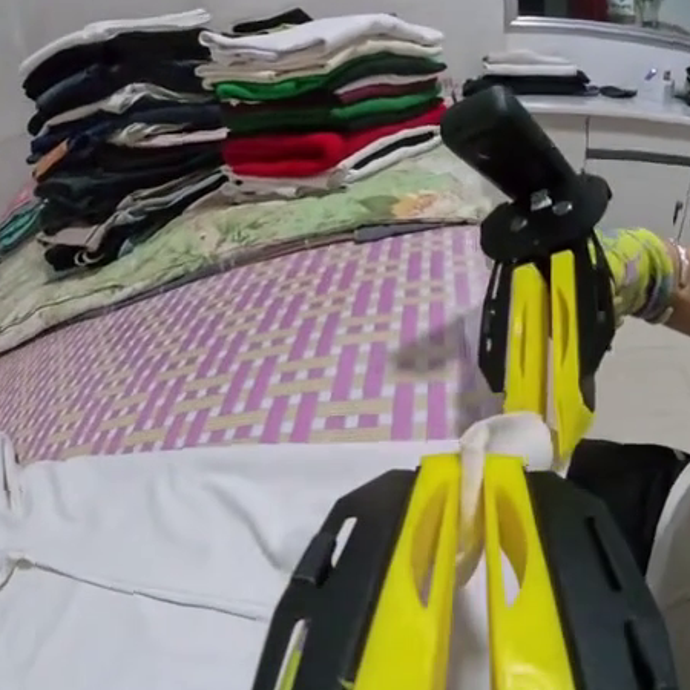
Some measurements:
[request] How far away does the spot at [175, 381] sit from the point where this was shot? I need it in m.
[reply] 0.449 meters
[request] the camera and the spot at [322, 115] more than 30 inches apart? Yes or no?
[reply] no
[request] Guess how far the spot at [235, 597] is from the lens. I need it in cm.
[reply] 23.0 centimeters
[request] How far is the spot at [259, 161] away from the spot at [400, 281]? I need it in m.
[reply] 0.345 meters
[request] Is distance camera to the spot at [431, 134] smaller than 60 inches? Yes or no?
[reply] yes
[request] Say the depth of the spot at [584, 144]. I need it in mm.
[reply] 1132 millimeters
